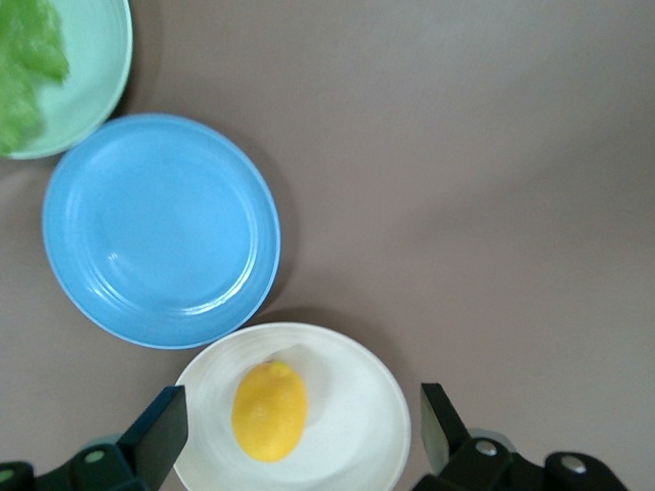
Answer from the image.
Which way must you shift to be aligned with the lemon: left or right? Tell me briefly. Left, I think.
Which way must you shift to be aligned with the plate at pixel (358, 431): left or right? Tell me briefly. Right, I think.
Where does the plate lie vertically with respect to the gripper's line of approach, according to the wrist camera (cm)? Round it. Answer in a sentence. That's 14cm down, gripper frame.
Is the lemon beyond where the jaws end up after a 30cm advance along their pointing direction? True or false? false
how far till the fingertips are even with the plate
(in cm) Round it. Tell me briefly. Around 19cm forward.
